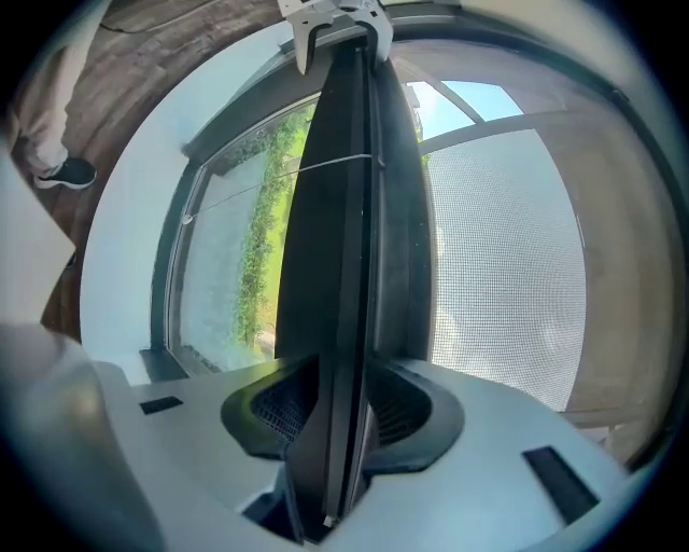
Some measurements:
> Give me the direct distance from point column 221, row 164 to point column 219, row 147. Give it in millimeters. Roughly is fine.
102
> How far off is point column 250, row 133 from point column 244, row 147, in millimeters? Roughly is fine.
66
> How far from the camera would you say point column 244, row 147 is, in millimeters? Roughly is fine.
481
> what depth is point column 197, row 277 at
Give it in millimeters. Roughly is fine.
495
